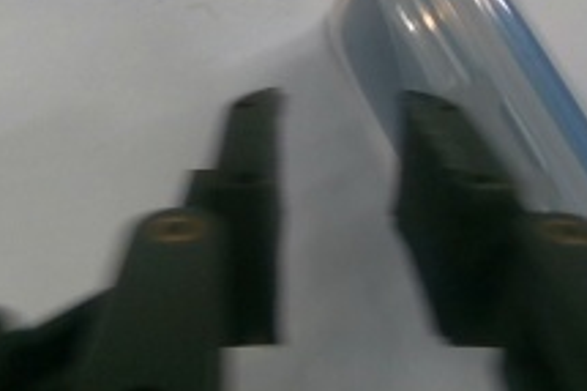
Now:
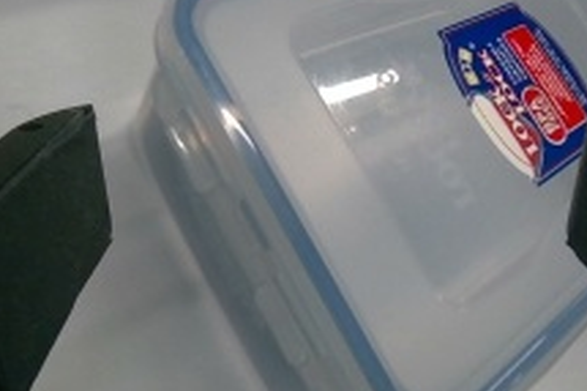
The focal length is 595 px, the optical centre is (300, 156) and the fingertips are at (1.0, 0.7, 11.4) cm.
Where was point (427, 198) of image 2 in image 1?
out of view
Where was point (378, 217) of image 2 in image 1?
out of view
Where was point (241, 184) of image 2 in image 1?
[499, 75]
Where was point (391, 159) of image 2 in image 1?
out of view
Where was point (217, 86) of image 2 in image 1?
out of view
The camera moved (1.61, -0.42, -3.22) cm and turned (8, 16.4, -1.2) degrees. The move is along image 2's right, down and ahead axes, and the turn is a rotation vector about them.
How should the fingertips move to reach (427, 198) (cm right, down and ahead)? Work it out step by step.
Same point in image 1: out of view, so can't triangulate
Depth ≈ 14.1 cm
Right of the camera = (x − centre x) × depth / focal length = (427 − 300) × 14.1 / 595 = 3.0 cm
Down from the camera = (y − centre y) × depth / focal length = (198 − 156) × 14.1 / 595 = 1.0 cm
Offset = (right, down, depth) − fingertips = (3.0, 1.0, 14.1) − (1.0, 0.7, 11.4) = (2.0, 0.3, 2.7) cm
Is that point where the fingertips would close? no
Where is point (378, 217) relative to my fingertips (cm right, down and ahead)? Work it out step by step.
Same point in image 1: out of view, so can't triangulate
Depth ≈ 13.3 cm
Right of the camera = (x − centre x) × depth / focal length = (378 − 300) × 13.3 / 595 = 1.7 cm
Down from the camera = (y − centre y) × depth / focal length = (217 − 156) × 13.3 / 595 = 1.4 cm
Offset = (right, down, depth) − fingertips = (1.7, 1.4, 13.3) − (1.0, 0.7, 11.4) = (0.7, 0.7, 1.9) cm
Is that point where the fingertips would close? no
